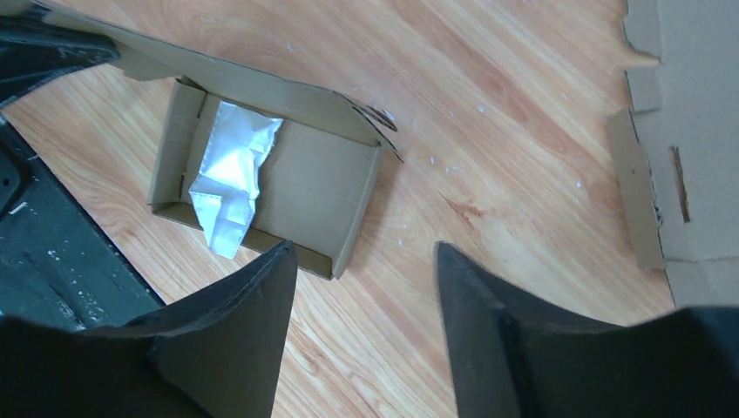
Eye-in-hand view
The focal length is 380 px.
how much further does the gripper need to advance to be level with the white plastic packet
Use mm. Leave out the unit.
Answer:
76
how far is the box at (673,135) in front of gripper along the direction its pointing
Use mm. Leave out the unit.
Answer:
71
